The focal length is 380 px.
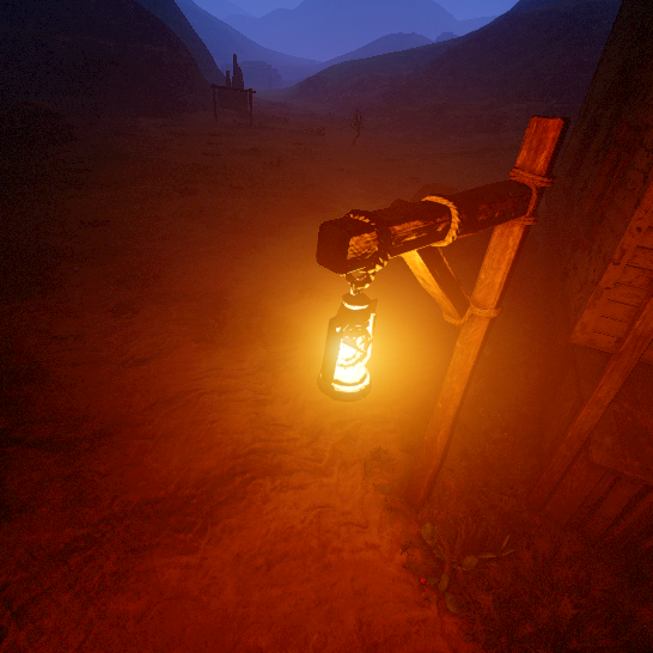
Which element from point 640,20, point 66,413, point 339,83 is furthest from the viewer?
point 339,83

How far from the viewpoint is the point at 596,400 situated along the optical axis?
302 centimetres

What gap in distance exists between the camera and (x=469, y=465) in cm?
419

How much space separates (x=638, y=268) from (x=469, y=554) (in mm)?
3437

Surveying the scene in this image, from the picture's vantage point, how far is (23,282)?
21.6ft

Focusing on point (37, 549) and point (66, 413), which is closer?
point (37, 549)

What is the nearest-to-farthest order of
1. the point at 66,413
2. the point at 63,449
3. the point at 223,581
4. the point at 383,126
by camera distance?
the point at 223,581
the point at 63,449
the point at 66,413
the point at 383,126

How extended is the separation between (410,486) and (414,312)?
388 cm

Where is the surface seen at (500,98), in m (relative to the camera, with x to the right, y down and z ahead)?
(13.96, -18.28, 30.08)

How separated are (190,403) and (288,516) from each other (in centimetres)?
189

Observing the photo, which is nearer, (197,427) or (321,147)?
(197,427)

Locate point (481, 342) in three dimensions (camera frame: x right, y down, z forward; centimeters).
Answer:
(107, 11, 262)

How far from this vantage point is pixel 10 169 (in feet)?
38.9

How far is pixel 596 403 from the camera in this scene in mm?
3032

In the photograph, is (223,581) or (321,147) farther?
(321,147)

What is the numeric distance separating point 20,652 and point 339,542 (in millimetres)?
2318

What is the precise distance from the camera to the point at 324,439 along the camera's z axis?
14.3ft

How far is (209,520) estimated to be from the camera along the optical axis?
351 cm

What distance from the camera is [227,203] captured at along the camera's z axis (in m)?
11.5

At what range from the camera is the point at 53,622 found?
9.23ft

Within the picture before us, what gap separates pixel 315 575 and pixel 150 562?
4.42ft

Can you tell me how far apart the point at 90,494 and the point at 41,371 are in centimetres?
207

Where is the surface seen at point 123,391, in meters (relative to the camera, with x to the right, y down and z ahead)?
(-2.47, 0.79, 4.76)
